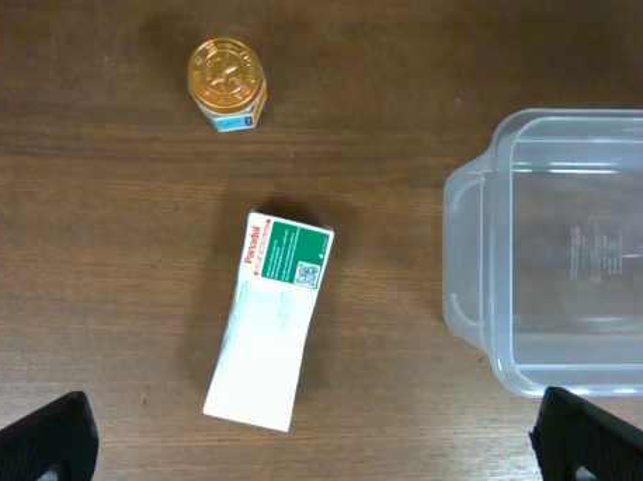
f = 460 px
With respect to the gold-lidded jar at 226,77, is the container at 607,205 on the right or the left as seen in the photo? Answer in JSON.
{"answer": "right"}
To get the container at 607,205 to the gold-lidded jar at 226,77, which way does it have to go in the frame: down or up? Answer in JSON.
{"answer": "up"}
